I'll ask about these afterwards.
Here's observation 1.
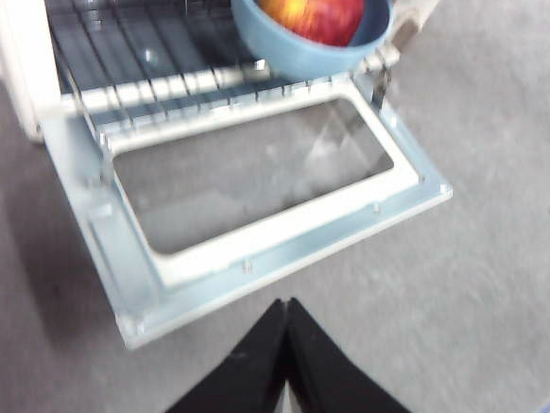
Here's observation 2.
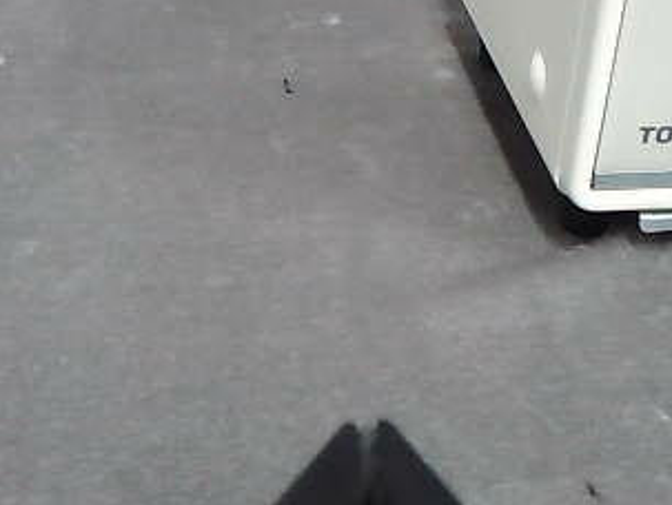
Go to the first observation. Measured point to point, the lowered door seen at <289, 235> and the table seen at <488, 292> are 21.5 cm apart.
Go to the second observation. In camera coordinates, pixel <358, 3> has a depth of 57.4 cm.
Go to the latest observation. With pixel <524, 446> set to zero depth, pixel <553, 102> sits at 5.6 cm.
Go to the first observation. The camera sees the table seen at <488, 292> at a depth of 39.9 cm.
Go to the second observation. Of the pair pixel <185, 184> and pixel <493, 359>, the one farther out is pixel <185, 184>.
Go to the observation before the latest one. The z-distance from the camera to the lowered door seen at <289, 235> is 31.6 cm.
